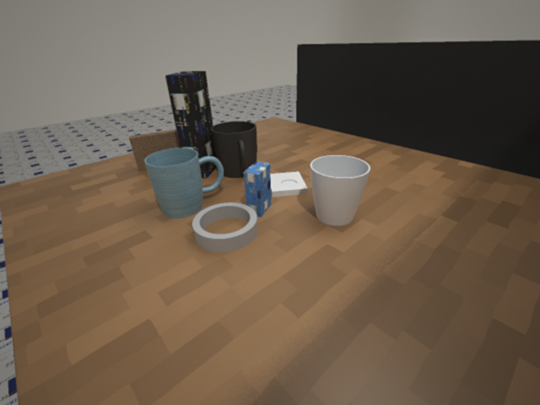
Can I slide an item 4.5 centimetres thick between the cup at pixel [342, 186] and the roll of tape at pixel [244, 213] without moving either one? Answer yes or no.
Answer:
yes
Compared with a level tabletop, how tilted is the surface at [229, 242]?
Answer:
89°
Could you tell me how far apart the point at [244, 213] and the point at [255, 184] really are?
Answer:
5.2 centimetres
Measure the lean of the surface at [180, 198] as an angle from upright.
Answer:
4°
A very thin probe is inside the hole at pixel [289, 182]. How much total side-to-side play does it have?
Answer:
3.2 centimetres
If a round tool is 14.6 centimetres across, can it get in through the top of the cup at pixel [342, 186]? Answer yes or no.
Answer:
no
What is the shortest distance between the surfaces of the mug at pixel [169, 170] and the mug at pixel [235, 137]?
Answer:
5.7 centimetres
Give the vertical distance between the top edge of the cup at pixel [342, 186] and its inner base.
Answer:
8.6 centimetres
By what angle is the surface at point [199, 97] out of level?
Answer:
90°
